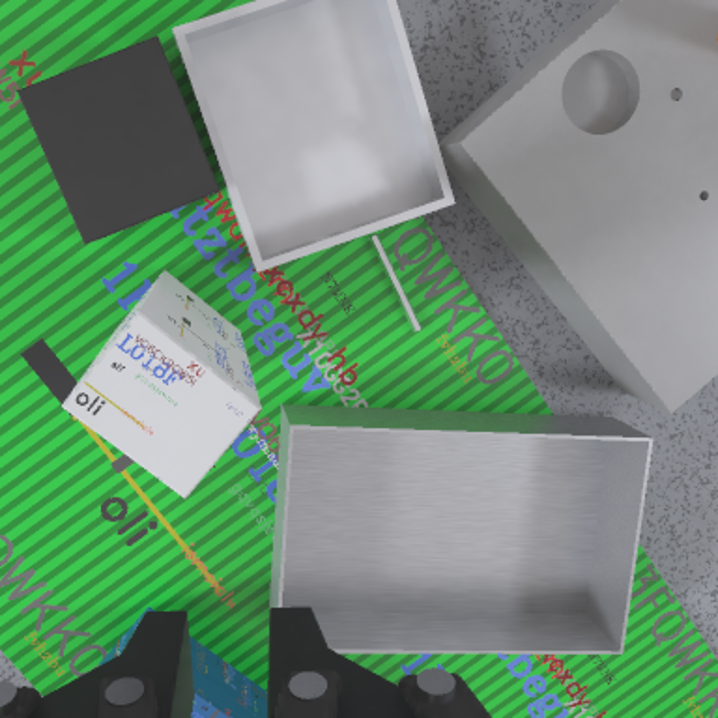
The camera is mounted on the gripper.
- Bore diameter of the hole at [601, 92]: 0.04 m
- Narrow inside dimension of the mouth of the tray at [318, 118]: 0.09 m
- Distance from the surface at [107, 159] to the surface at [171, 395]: 0.14 m
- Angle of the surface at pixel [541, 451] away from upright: 90 deg
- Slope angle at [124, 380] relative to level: 0 deg
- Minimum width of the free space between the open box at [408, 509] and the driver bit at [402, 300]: 0.04 m
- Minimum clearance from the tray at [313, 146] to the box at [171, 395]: 0.03 m
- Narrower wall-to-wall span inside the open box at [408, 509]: 0.11 m
